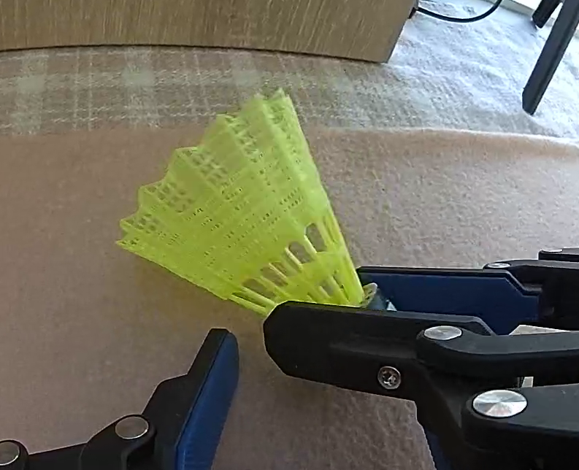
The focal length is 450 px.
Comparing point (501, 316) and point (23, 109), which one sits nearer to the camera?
point (501, 316)

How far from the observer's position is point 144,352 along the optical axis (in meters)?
0.121

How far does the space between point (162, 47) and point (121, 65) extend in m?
0.022

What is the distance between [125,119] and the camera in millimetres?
160

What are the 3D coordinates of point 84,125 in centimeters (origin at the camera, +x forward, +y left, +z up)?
(15.4, 7.8, 4.1)

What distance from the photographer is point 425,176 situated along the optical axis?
0.625ft

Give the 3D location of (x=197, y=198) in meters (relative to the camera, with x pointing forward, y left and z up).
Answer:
(0.107, 0.022, 0.009)

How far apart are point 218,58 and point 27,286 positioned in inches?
5.10

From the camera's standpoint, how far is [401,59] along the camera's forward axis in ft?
0.787

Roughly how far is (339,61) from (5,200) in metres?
0.170

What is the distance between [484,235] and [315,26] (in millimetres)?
126

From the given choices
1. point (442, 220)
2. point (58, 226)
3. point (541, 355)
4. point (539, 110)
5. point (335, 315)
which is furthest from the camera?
point (539, 110)

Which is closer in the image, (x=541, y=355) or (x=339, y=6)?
(x=541, y=355)

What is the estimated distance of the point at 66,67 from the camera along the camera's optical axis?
16.5 cm

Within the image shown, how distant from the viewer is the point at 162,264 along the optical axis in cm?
12.6

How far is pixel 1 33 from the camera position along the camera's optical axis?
0.149m

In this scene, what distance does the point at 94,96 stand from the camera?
0.161m
